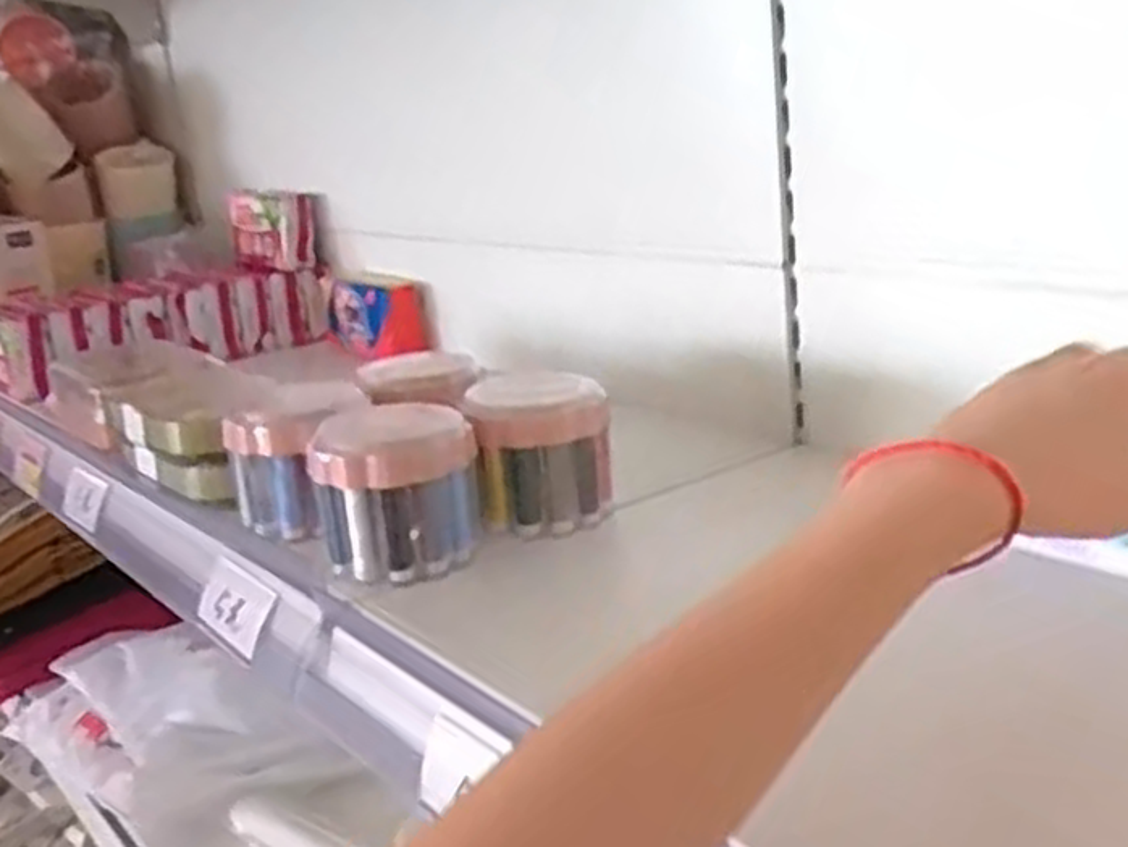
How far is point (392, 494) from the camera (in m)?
0.508
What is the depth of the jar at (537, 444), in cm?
58.7
